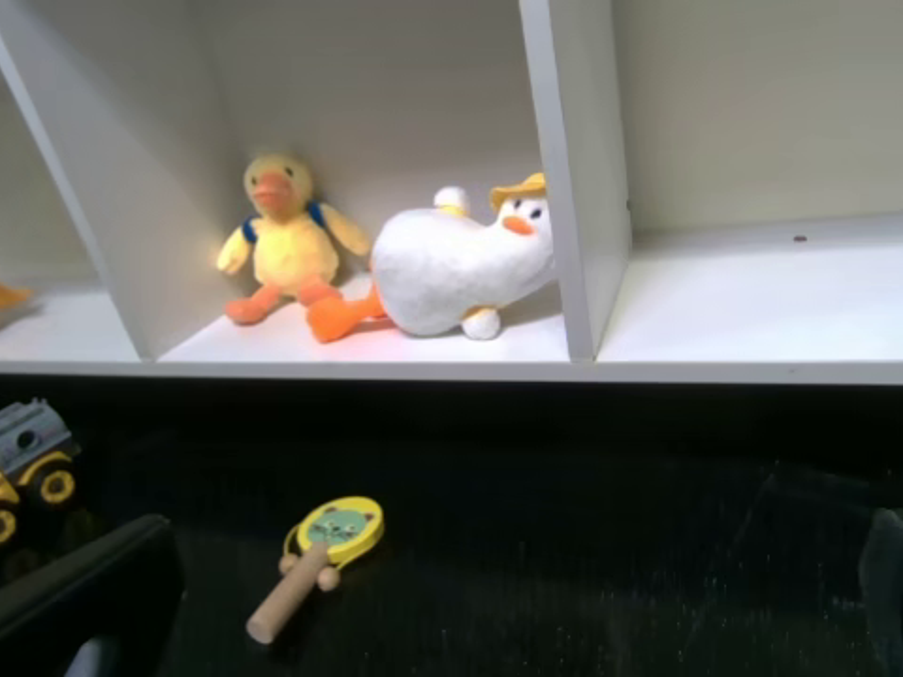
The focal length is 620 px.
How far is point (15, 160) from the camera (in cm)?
64.5
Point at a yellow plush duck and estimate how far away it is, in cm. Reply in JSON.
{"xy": [296, 262], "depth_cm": 47.1}
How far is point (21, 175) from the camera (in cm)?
65.2
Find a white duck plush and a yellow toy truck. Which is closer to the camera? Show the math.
White duck plush: at (459, 266), depth ≈ 34.7 cm
Yellow toy truck: at (8, 463), depth ≈ 42.3 cm
Depths: 34.7 < 42.3
Answer: white duck plush
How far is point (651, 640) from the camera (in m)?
0.266
